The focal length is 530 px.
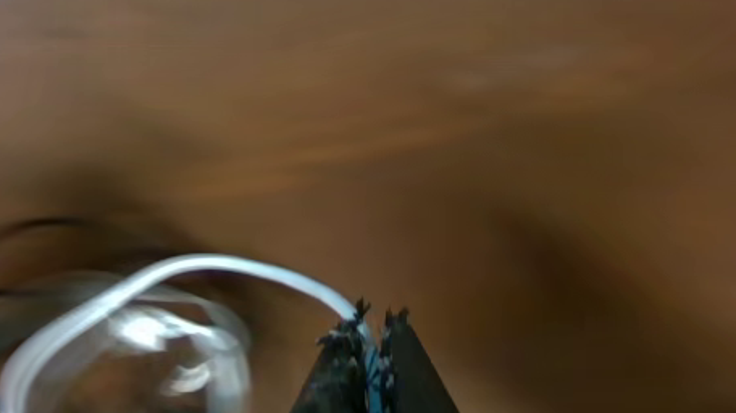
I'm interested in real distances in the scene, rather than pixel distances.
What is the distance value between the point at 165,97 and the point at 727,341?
39.9cm

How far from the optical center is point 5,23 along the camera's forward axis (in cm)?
51.2

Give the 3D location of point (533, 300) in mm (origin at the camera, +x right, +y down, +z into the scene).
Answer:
(87, 50, 279)

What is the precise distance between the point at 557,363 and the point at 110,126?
0.361 metres

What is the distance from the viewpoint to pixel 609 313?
26.9 cm

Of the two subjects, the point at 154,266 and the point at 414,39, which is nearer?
the point at 154,266

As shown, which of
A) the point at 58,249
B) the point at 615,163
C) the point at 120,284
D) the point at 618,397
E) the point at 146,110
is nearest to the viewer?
the point at 618,397

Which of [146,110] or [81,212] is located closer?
[81,212]

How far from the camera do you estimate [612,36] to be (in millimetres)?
351

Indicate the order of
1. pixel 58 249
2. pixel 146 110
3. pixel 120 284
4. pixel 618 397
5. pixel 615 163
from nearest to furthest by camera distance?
pixel 618 397 → pixel 615 163 → pixel 120 284 → pixel 58 249 → pixel 146 110

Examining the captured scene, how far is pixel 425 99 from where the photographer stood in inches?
14.08

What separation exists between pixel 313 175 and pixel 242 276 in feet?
0.262

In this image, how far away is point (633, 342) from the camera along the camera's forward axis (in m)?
0.260

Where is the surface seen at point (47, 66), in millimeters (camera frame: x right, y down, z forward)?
(-290, -127, 463)

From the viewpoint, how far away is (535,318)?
275 millimetres

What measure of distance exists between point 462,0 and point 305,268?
23.7cm

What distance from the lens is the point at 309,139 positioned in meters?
0.362

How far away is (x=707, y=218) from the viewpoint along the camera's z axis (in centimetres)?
28.1

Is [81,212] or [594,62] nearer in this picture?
[594,62]

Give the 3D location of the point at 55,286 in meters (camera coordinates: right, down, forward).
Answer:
(-0.209, 0.053, 0.348)

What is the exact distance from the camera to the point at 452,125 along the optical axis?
1.124 ft

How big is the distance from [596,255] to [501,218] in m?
0.054

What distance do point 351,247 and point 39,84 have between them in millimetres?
339
